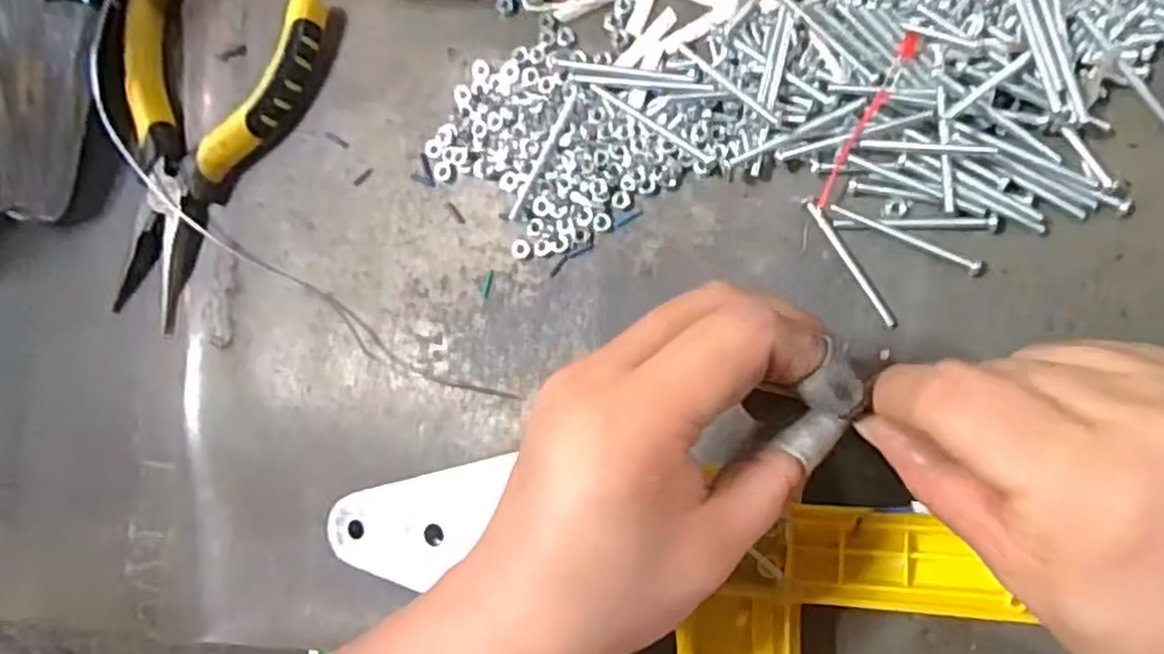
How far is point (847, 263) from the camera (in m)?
0.28
